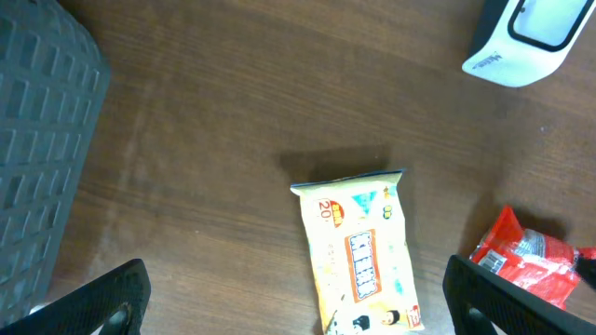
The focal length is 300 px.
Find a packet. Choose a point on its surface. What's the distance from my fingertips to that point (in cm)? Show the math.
Where the fingertips would meet: at (295, 275), depth ≈ 9.5 cm
Packet: at (352, 214), depth ≈ 34.2 cm
Forward = object depth - fingertip depth = 34.2 - 9.5 = 24.7 cm
Right of the fingertips ≈ 6.2 cm
Down from the fingertips ≈ 1.9 cm
Straight-line distance = √(forward² + right² + down²) = √(24.7² + 6.2² + 1.9²) = 25.5 cm
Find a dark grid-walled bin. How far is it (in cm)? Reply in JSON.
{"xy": [54, 69], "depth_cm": 23.7}
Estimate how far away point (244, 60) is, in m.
0.37
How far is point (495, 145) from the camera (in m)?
0.40
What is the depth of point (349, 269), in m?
0.35
